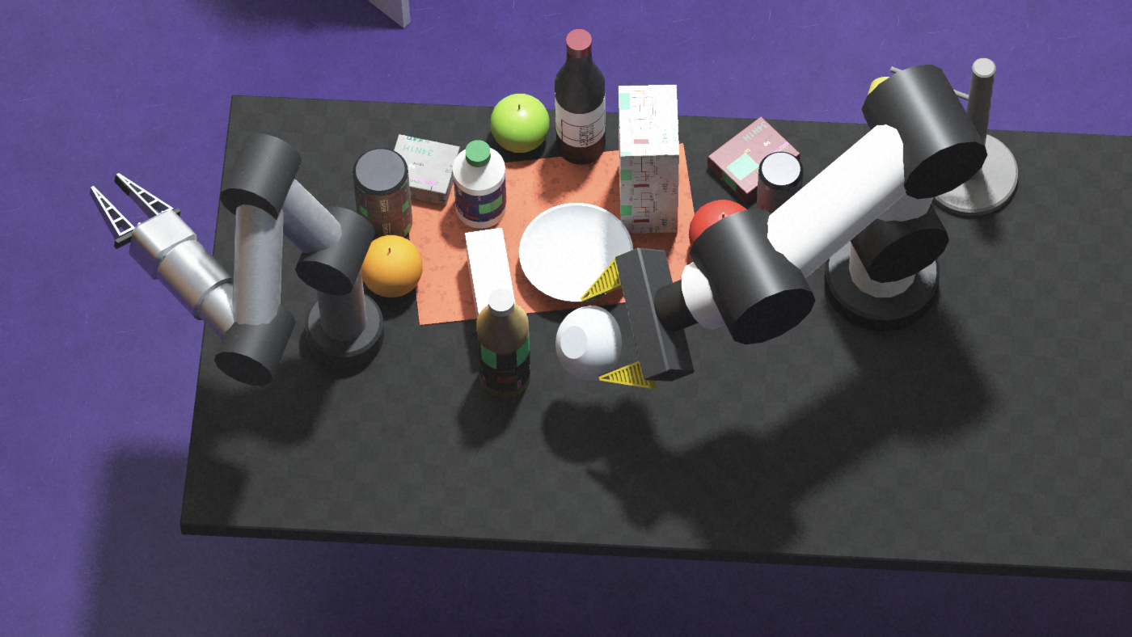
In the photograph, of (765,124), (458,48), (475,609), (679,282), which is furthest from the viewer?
(458,48)

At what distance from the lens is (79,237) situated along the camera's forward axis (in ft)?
19.122

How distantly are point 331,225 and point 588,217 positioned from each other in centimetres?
39.8

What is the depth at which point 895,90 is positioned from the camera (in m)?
4.735

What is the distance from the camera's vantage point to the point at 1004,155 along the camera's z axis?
5103mm

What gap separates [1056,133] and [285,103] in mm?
945

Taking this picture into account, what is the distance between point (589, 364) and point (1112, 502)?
2.073ft

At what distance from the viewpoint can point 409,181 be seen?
507.7cm

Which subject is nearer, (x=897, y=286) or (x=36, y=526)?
(x=897, y=286)

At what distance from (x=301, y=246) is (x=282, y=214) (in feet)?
0.204

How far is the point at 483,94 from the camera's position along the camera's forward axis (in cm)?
593.5

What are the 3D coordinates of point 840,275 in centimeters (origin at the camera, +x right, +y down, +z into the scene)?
(32.7, -5.1, 499.9)

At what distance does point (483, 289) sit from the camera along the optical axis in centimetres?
496.1

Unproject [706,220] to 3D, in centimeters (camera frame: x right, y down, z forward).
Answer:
(16.7, -11.7, 499.5)

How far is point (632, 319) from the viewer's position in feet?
15.687

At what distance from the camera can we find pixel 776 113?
5.913 meters

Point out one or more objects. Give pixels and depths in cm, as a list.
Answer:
- bottle (503, 346): 485.4 cm

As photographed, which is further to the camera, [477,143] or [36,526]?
[36,526]
